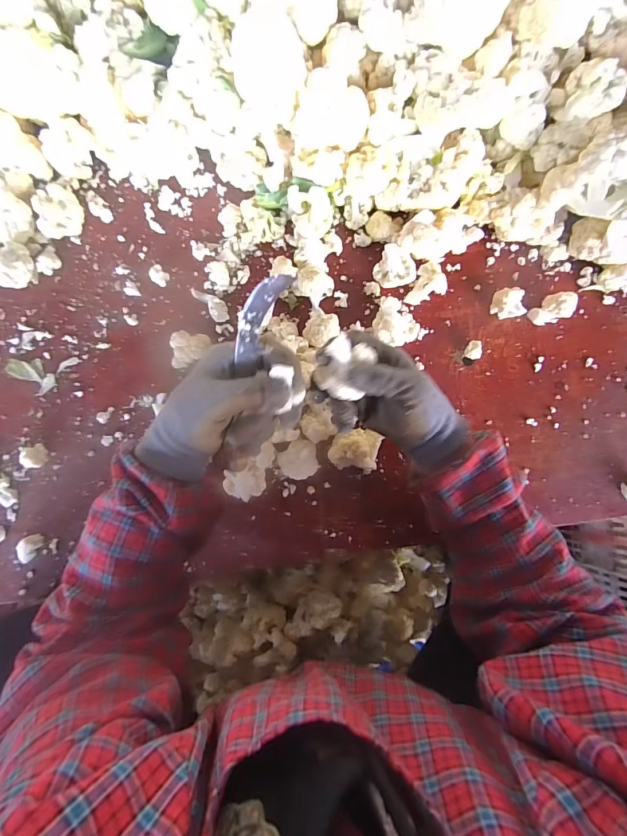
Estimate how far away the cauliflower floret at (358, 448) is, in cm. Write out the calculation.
Edges: (328, 450), (379, 450)
True span ≈ 6.5 cm
Span in pixels = 379 - 328 = 51 px
Focal length ≈ 380 px
Depth = focal length × true span / span in pixels = 380 × 6.5 / 51 = 48.4 cm
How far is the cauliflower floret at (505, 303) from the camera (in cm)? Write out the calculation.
Edges: (489, 310), (526, 310)
True span ≈ 5.1 cm
Span in pixels = 526 - 489 = 37 px
Depth = focal length × true span / span in pixels = 380 × 5.1 / 37 = 52.4 cm
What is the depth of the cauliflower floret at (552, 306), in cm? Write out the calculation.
Edges: (527, 317), (578, 299)
True span ≈ 7.5 cm
Span in pixels = √((578 - 527)² + (317 - 299)²) = 54 px
Depth = focal length × true span / span in pixels = 380 × 7.5 / 54 = 52.8 cm
